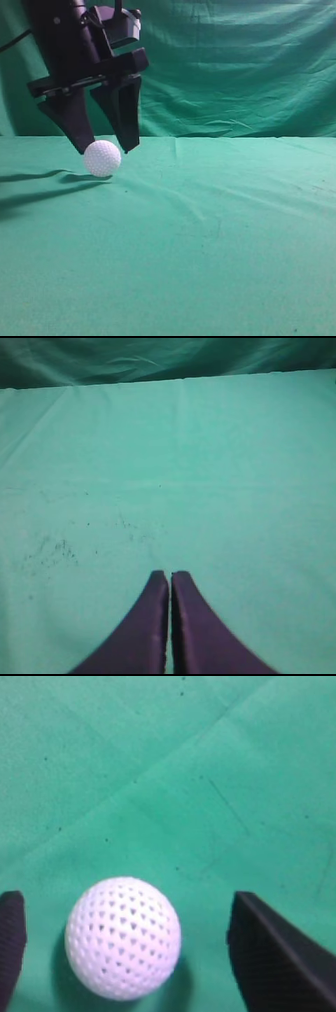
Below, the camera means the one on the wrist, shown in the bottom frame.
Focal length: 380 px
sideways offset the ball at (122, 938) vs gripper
Taken left-right from the claw, the ball at (122, 938) is located 0.003 metres to the left.
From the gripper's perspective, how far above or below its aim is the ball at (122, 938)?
In the wrist view, the vertical jog that puts the tool tip in line with the ball at (122, 938) is 0.004 metres down.
